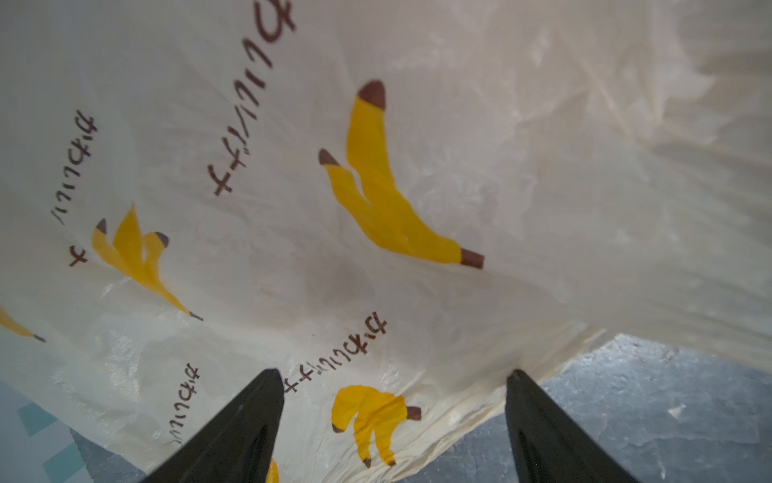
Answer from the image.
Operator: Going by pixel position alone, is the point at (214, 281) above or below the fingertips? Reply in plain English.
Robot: The point at (214, 281) appears above the fingertips in the picture.
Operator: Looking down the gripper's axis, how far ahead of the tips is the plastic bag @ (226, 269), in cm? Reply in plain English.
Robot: Along the gripper's pointing direction, the plastic bag @ (226, 269) lies ahead of the fingertips by 3.8 cm.
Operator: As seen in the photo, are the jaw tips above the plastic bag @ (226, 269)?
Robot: No.
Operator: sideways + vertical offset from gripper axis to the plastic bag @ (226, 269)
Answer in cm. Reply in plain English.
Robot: In the tool frame, pointing the fingers straight at the plastic bag @ (226, 269) calls for a shift of 7.2 cm left and 2.2 cm up.
